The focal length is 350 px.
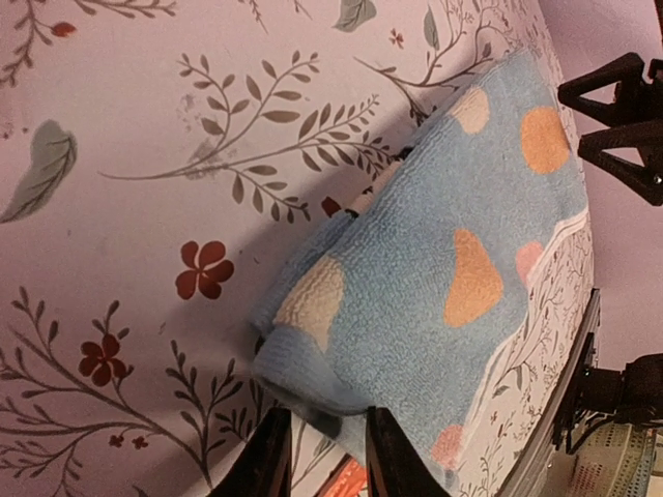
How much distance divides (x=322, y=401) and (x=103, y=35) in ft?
0.384

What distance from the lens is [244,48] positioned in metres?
0.096

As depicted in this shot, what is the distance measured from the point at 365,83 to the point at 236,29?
5.5 cm

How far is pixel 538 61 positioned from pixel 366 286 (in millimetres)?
363

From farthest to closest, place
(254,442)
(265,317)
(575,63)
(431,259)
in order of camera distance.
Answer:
(575,63)
(431,259)
(265,317)
(254,442)

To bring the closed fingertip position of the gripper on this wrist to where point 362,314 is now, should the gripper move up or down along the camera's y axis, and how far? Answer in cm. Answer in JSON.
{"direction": "up", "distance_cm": 3.0}

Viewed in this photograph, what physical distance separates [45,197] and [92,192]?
0.48 inches

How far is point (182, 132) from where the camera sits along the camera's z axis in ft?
0.280

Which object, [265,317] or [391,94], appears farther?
[391,94]

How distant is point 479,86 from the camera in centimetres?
15.9

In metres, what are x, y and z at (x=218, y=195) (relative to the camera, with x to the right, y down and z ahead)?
(-0.030, -0.013, 0.092)

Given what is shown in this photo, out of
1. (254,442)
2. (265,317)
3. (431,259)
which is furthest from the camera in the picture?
(431,259)

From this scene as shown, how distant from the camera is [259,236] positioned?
10.0cm

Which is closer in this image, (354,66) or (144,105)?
(144,105)

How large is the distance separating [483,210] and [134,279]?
14.8 centimetres

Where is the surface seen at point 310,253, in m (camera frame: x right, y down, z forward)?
(-0.005, 0.003, 0.107)

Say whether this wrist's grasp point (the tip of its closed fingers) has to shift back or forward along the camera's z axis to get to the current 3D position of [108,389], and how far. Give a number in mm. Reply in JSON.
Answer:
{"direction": "back", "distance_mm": 22}

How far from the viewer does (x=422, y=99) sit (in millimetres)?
152

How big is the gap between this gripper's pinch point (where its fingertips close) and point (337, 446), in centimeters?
3.4

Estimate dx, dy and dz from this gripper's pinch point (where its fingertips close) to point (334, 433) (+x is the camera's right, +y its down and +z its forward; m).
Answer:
(0.002, 0.007, 0.005)

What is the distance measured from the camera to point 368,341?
0.350 ft

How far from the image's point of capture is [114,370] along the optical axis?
7.3 centimetres

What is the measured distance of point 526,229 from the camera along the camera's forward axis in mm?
191

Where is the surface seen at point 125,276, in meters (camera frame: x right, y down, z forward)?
(-0.049, 0.008, 0.076)

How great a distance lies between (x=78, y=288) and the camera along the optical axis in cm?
6.8

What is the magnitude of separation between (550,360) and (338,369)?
11.89 inches

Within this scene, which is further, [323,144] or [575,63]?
[575,63]
